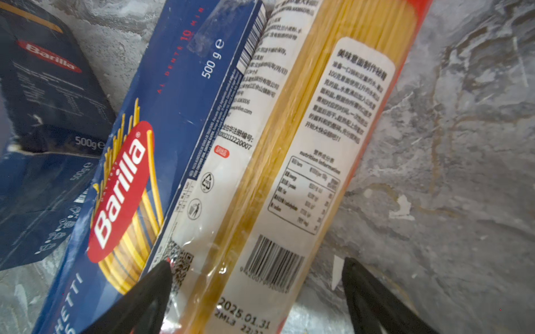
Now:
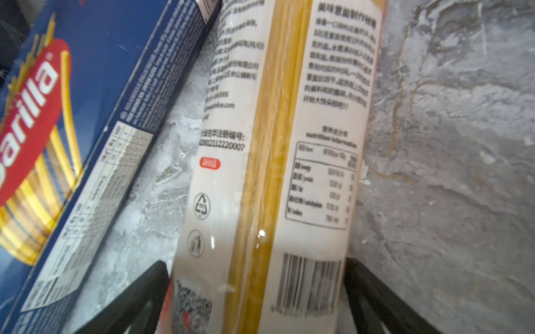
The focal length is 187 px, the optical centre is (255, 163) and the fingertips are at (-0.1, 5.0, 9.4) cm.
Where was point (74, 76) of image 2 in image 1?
[157, 149]
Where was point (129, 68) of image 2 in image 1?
[195, 137]
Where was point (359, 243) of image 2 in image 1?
[408, 277]
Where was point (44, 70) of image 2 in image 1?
[134, 145]
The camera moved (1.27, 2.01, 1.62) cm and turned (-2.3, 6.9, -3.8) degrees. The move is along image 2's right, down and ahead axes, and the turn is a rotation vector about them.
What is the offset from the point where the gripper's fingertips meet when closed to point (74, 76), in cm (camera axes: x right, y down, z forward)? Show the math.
In image 1: (157, 149)
Lens distortion: small
Corrected for the turn = (157, 149) rotated by (2.3, -6.9, 3.8) degrees = (127, 132)
Disparity in y = 132 - 76 = 56 px
Pixels from centre = 132 - 163 = -31 px
Depth = (focal length * move down - pixels from centre * move ahead) / disparity = (187 * 2.01 - (-31) * 1.62) / 56 = (375.87 - (-50.22)) / 56 = 426.09 / 56 = 7.6 cm
Right of the camera ~ -7.4 cm
Down from the camera ~ -3.3 cm
Offset = (right, down, depth) - fingertips = (-7.4, -3.3, 7.6) - (-0.1, 5.0, 9.4) = (-7.3, -8.3, -1.8) cm
Between the fingers? no
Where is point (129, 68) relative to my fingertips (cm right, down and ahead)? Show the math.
In image 1: (195, 137)
Lens distortion: small
Corrected for the turn = (195, 137) rotated by (2.3, -6.9, 3.8) degrees = (171, 123)
Disparity in y = 123 - 68 = 55 px
Pixels from centre = 123 - 163 = -40 px
Depth = (focal length * move down - pixels from centre * move ahead) / disparity = (187 * 2.01 - (-40) * 1.62) / 55 = (375.87 - (-64.8)) / 55 = 440.67 / 55 = 8.0 cm
Right of the camera ~ -5.4 cm
Down from the camera ~ -3.8 cm
Offset = (right, down, depth) - fingertips = (-5.4, -3.8, 8.0) - (-0.1, 5.0, 9.4) = (-5.3, -8.8, -1.4) cm
Between the fingers? no
